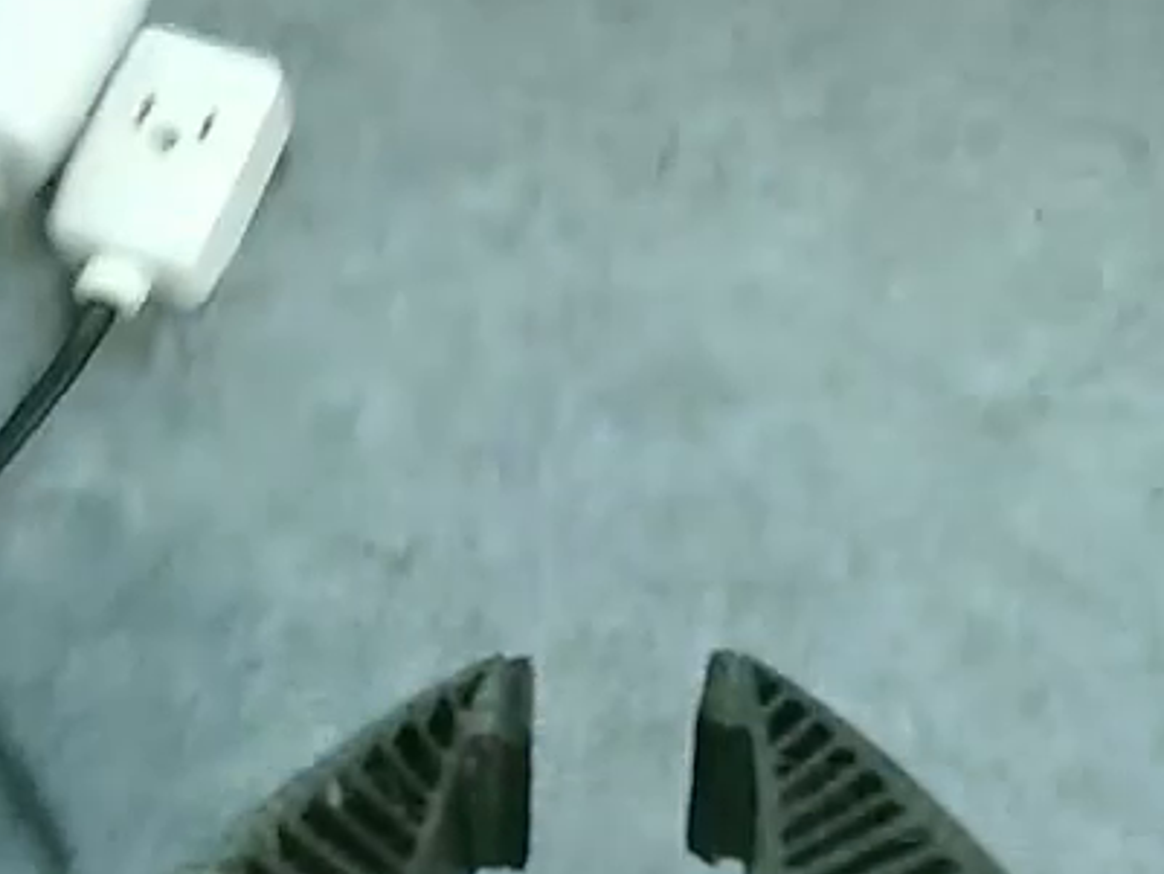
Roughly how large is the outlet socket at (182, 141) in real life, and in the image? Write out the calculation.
Real size: about 4.4 cm
Edges: (127, 264), (226, 44)
Size in pixels = sqrt((226 - 127)^2 + (264 - 44)^2) = 241 px
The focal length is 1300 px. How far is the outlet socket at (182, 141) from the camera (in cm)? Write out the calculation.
Depth = focal length * real size / size in pixels = 1300 * 4.4 / 241 = 23.7 cm
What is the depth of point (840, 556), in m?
0.241
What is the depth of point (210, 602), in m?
0.218
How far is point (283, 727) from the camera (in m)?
0.212
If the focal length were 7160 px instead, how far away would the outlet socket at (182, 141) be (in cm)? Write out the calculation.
Depth = focal length * real size / size in pixels = 7160 * 4.4 / 241 = 130.7 cm
